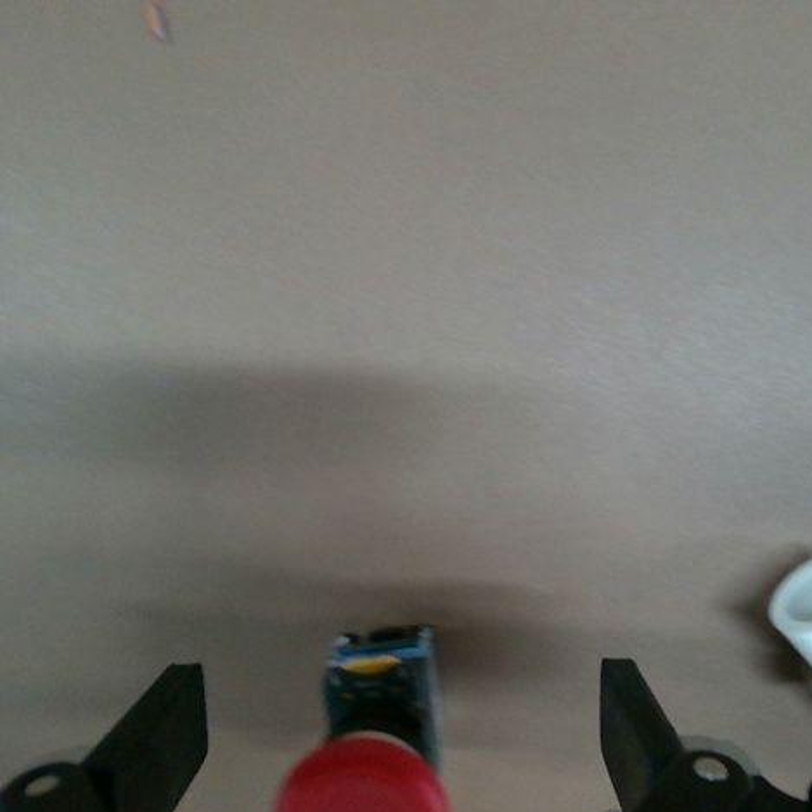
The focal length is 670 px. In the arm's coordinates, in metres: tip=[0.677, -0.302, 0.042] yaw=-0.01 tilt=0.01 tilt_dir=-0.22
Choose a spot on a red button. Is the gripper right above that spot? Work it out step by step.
Red button: at (357, 783)
Spot straight below the gripper: (416, 597)
Gap right in the image ≈ -0.010 m
Gap up in the image ≈ -0.013 m
Image right, in the arm's axes = (cos(yaw), sin(yaw)) = (cos(-0.01), sin(-0.01)) = (1.000, -0.010)
Image up, in the arm's axes = (-sin(yaw), cos(yaw)) = (0.010, 1.000)
Move = gap right · image right + gap up · image up = -0.010 · (1.000, -0.010) + (-0.013) · (0.010, 1.000) = (-0.010, -0.013) m
Goal = tip + move = (0.677, -0.302) + (-0.010, -0.013) = (0.667, -0.315) m
Distance to move = √((-0.010)² + (-0.013)²) = 0.016 m
Lined up (within 0.02 m)? 0.016 < 0.02, so yes
